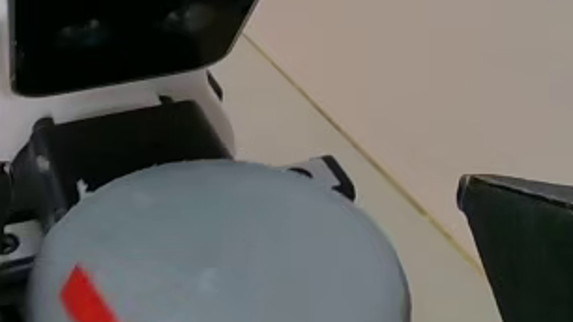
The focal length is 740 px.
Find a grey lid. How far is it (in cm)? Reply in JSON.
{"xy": [261, 287], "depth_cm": 9.1}
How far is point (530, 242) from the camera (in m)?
0.09
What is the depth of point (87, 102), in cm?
14.8
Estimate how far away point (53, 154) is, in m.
0.14
